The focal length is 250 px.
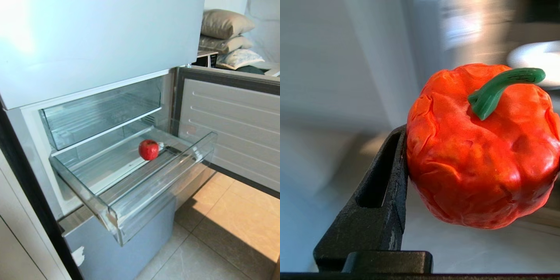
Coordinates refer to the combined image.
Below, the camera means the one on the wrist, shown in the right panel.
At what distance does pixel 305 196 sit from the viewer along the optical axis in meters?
0.477

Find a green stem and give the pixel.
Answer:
[501, 87]

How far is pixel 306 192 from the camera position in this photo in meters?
0.473

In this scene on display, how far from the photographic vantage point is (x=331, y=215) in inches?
21.46

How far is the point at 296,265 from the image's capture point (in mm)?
575
